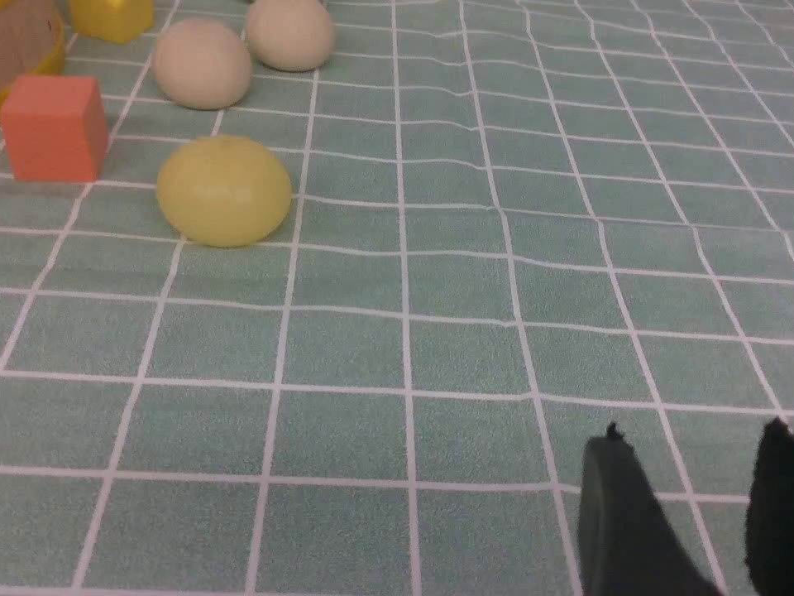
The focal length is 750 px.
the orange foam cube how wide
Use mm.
46
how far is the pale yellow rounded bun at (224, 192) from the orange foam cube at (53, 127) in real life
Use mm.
89
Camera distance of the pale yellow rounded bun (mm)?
305
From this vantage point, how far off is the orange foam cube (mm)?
329
